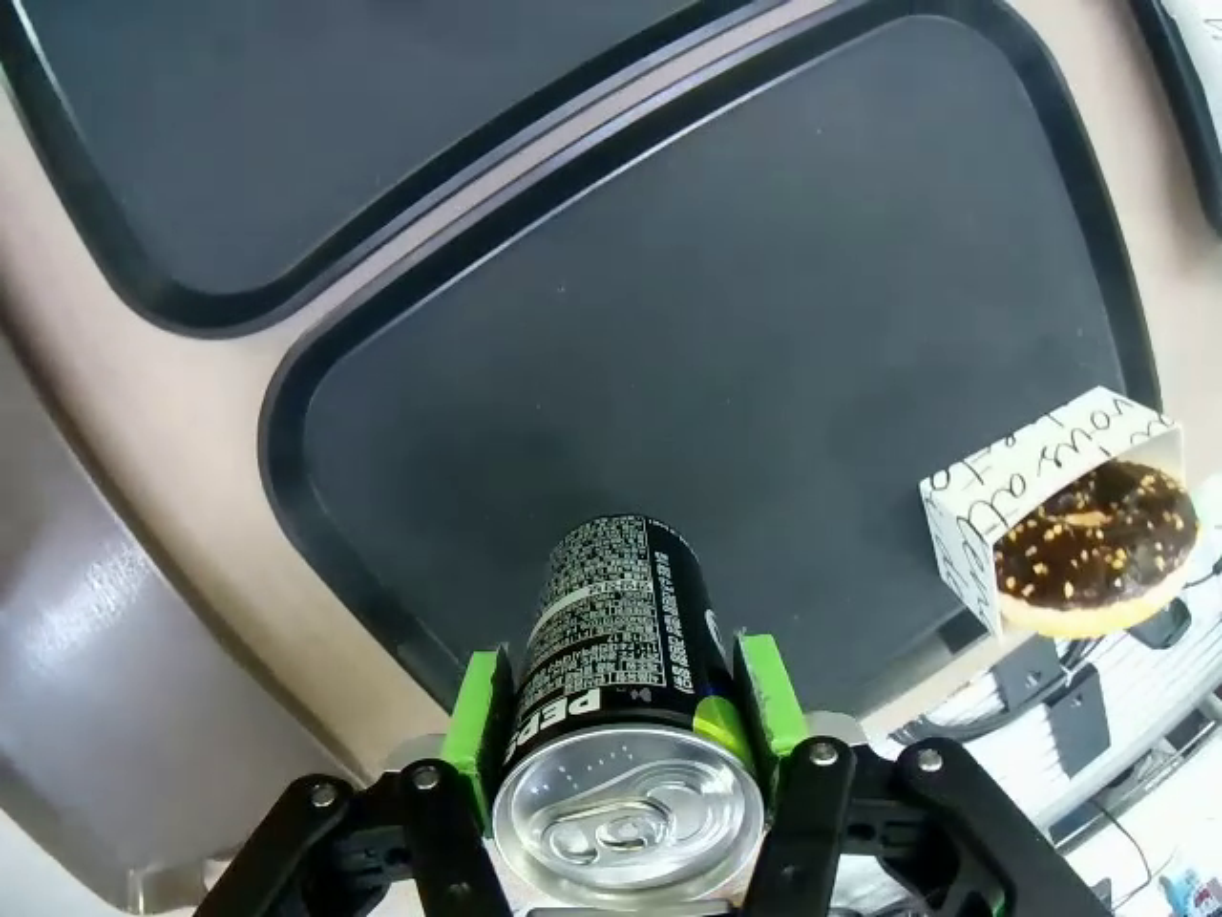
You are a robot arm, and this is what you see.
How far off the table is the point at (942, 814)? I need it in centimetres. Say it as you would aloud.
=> Seventeen centimetres
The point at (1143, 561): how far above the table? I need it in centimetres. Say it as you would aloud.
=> Nine centimetres
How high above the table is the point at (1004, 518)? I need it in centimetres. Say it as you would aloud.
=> Four centimetres
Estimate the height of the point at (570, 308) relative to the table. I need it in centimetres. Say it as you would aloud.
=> Zero centimetres
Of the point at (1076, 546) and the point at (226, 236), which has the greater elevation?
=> The point at (1076, 546)
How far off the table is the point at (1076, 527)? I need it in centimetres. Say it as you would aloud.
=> Six centimetres
